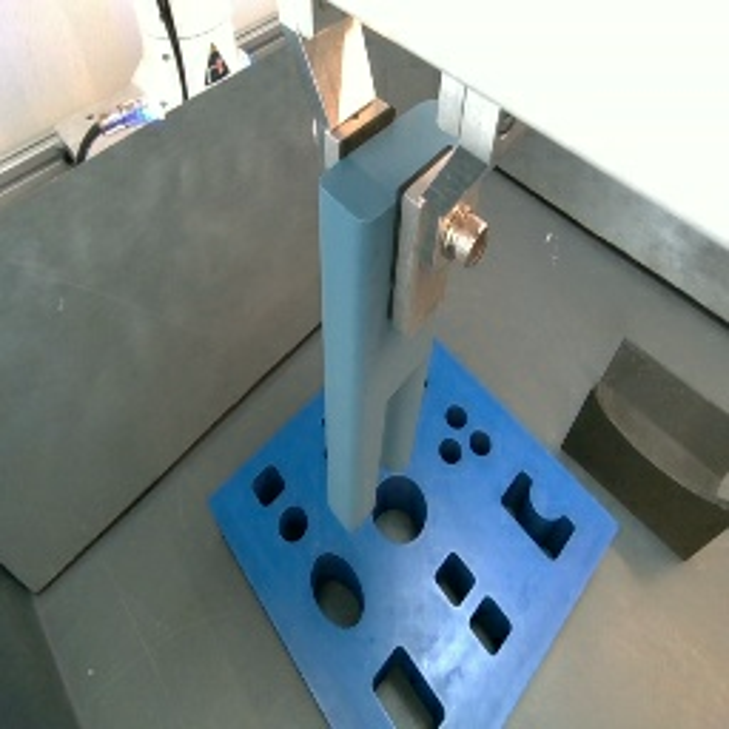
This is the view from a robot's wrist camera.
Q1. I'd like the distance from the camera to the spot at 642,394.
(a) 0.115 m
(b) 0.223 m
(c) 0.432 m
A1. (c)

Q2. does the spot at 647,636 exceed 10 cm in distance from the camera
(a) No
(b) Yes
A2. (b)

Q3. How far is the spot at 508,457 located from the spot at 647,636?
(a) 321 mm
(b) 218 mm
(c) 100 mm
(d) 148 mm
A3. (d)

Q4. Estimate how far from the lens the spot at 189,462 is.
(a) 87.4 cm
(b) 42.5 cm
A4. (b)

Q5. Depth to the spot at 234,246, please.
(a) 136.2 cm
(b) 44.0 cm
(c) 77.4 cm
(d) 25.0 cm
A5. (b)

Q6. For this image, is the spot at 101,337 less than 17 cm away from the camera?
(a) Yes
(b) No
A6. (b)

